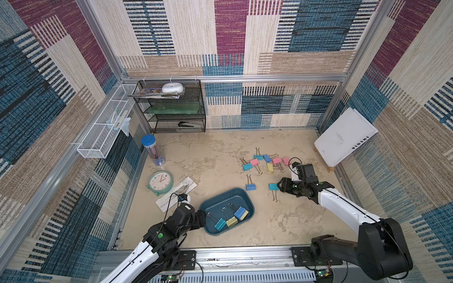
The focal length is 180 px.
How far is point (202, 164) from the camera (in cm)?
105.8
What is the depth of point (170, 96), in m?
0.816
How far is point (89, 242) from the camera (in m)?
0.727
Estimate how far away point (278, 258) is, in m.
0.766
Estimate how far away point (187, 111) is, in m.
0.952
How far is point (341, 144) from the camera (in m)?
0.902
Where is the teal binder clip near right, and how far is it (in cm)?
(222, 222), 82.7 cm
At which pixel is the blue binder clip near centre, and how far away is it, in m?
(241, 213), 0.828 m
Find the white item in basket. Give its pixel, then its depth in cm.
(124, 126), 79.1 cm
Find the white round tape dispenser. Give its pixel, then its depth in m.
(170, 87), 0.912 m
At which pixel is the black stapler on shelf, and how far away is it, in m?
(181, 124), 1.123 m
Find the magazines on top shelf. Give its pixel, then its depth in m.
(167, 91), 0.884 m
